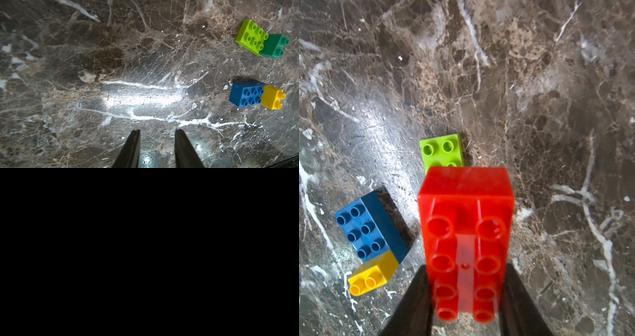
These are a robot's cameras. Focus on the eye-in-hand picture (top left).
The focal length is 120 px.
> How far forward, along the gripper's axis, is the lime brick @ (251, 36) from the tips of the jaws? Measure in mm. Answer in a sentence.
The fingertips would draw even with the lime brick @ (251, 36) after a forward move of 116 millimeters.
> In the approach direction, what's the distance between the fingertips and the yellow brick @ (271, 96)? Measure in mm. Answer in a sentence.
The approach depth from the fingertips to the yellow brick @ (271, 96) is about 90 millimeters.
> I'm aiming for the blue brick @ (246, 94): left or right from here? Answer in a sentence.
From the hand's current position, the blue brick @ (246, 94) is to the right.
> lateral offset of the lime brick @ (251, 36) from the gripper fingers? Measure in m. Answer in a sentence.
Compared with the fingertips, the lime brick @ (251, 36) sits off to the side by 0.139 meters right.
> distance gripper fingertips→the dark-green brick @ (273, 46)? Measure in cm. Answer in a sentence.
From the end effector fingertips to the dark-green brick @ (273, 46) it is 20.7 centimeters.
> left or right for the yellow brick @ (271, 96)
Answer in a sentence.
To line up with the yellow brick @ (271, 96), the gripper must shift right.
